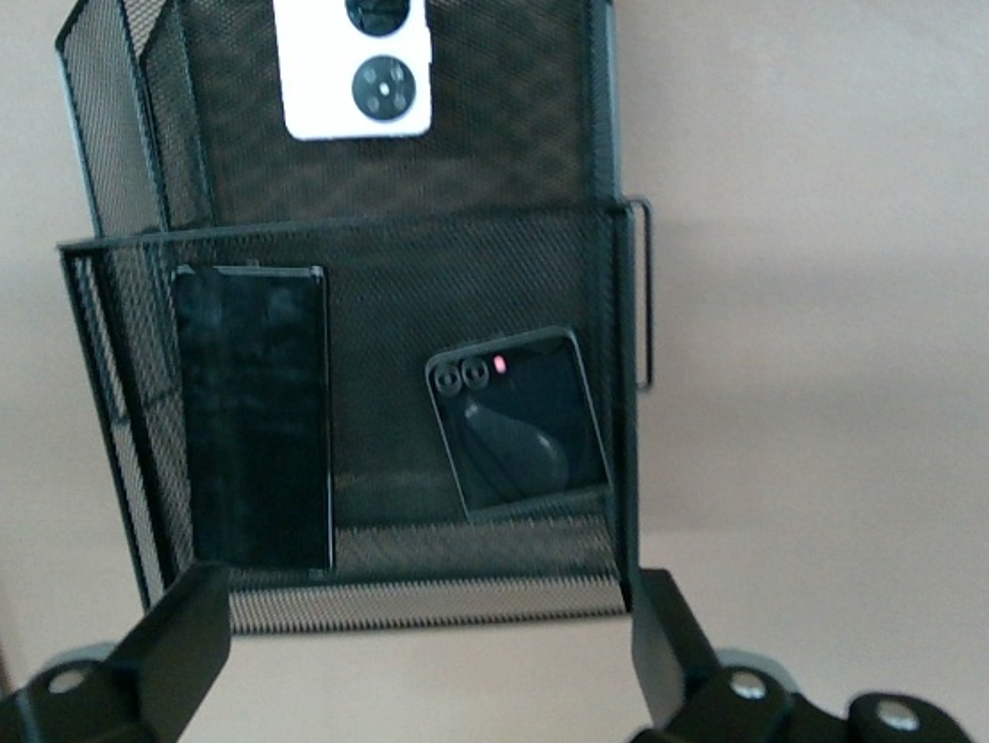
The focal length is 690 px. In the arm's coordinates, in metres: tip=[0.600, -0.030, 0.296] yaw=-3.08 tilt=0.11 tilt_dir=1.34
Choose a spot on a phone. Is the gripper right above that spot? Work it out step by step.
Phone: at (250, 322)
Spot straight below the gripper: (466, 388)
Gap right in the image ≈ -0.098 m
Gap up in the image ≈ 0.031 m
Image right, in the arm's axes = (cos(yaw), sin(yaw)) = (cos(-3.08), sin(-3.08)) = (-0.998, -0.062)
Image up, in the arm's axes = (-sin(yaw), cos(yaw)) = (0.062, -0.998)
Move = gap right × image right + gap up × image up = -0.098 × (-0.998, -0.062) + 0.031 × (0.062, -0.998) = (0.100, -0.025) m
Target = tip + move = (0.600, -0.030) + (0.100, -0.025) = (0.700, -0.055) m
Length of the move = √(0.100² + (-0.025)²) = 0.103 m
Lined up (within 0.02 m)? 0.103 ≥ 0.02, so no
